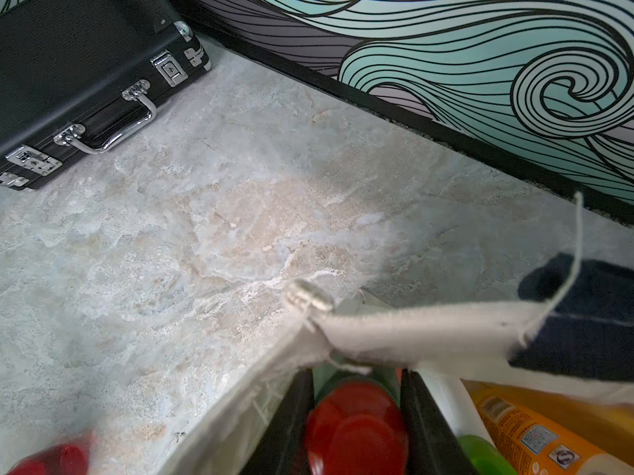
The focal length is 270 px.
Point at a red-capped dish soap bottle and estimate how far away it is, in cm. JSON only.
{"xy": [358, 428], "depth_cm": 6.6}
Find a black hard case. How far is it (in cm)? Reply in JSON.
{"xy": [71, 81], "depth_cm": 33.0}
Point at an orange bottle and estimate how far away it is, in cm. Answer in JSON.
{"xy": [536, 441], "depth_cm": 16.6}
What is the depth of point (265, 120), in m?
0.373
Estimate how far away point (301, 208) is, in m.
0.336
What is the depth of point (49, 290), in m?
0.328
